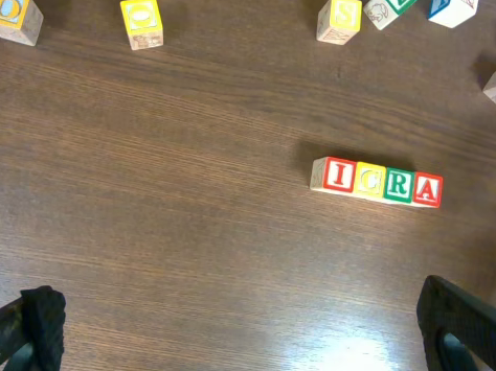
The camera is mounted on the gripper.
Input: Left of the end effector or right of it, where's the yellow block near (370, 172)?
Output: right
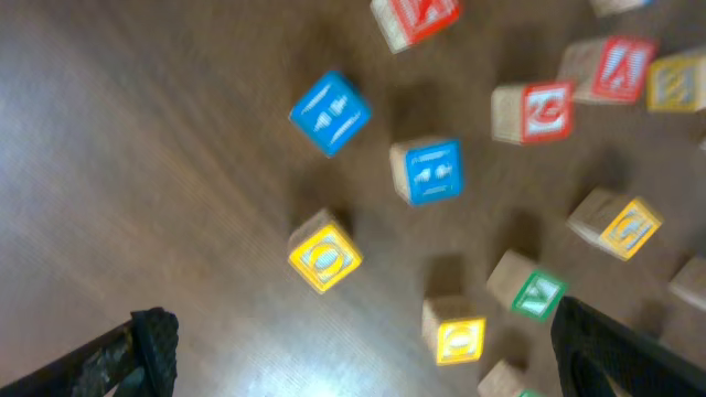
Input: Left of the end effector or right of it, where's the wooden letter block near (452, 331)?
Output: right
